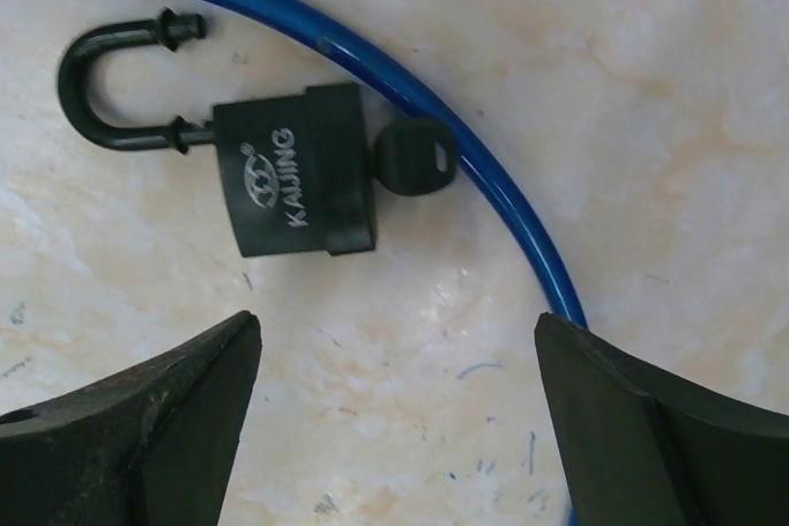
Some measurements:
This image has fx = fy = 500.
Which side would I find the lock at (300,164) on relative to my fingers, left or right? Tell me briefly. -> Easy: left.
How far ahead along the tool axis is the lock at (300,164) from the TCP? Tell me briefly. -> 0.044 m more.
